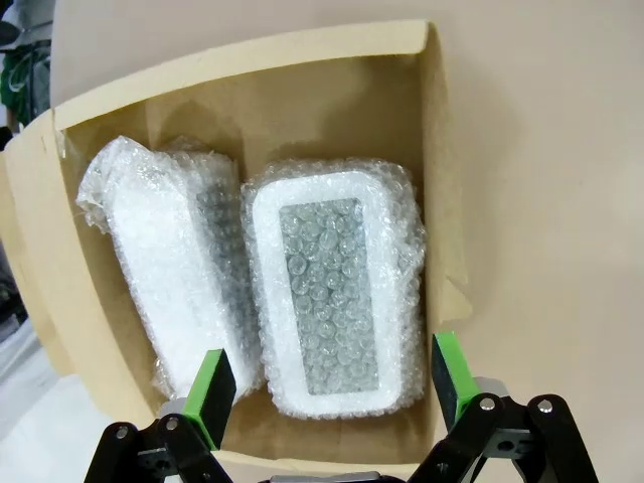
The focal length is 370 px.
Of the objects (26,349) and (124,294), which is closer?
(124,294)

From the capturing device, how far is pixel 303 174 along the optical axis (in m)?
0.174

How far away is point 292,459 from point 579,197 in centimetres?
25.6

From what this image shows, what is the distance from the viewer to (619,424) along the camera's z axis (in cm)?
26.6

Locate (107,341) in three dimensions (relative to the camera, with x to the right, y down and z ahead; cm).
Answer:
(-14.0, 6.0, 20.0)

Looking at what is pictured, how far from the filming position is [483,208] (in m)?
0.215

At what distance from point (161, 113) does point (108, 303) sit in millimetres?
129

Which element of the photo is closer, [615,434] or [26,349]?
[615,434]

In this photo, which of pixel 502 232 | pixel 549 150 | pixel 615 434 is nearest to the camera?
pixel 549 150

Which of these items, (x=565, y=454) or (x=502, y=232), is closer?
(x=565, y=454)

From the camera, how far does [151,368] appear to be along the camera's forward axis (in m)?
0.222

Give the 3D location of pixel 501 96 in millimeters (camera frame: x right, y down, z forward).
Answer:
(103, -89, 186)

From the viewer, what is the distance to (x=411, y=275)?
174mm

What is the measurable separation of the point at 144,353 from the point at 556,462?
0.770ft

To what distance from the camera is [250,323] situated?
211 mm

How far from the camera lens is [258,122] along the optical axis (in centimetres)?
21.5

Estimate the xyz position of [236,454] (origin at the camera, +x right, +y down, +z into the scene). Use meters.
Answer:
(-0.061, 0.141, 0.217)

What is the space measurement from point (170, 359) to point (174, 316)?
1.35 inches

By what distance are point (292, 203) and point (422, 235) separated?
65mm

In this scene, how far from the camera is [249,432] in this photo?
0.780 feet

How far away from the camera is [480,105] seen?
0.191m

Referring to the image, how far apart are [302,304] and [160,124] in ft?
0.511

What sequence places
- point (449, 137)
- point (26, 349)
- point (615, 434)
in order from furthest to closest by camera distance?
point (26, 349) > point (615, 434) > point (449, 137)
